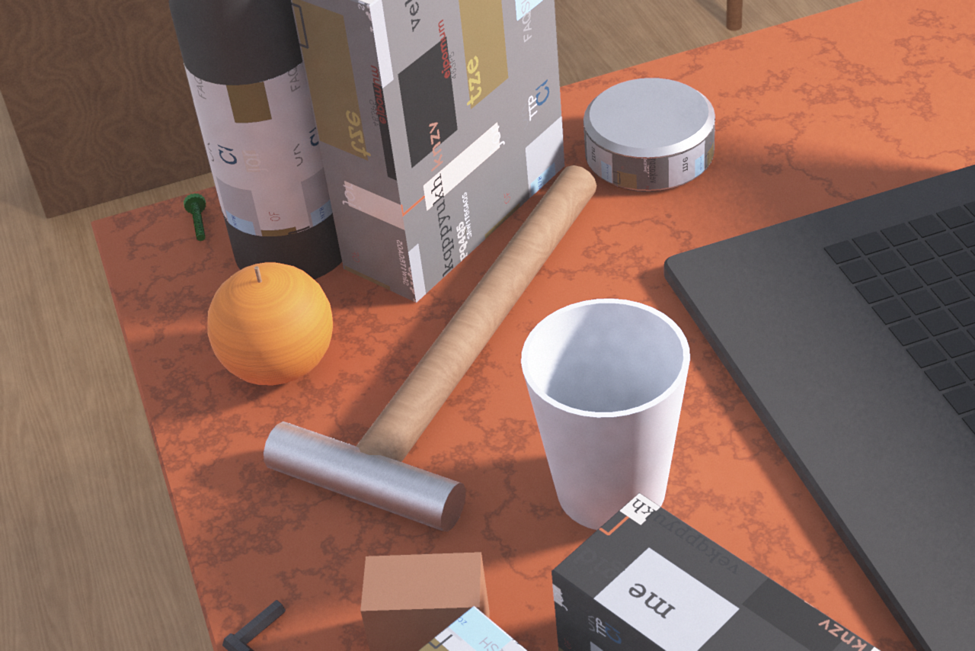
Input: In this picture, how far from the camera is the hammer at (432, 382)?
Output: approx. 0.861 meters
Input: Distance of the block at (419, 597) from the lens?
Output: approx. 0.725 meters
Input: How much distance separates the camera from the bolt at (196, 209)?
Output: approx. 1.014 meters
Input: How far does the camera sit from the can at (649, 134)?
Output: approx. 0.989 meters
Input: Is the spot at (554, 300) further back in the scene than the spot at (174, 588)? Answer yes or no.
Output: no
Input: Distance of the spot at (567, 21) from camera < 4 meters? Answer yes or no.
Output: yes
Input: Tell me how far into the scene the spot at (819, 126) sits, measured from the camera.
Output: approx. 1.038 meters
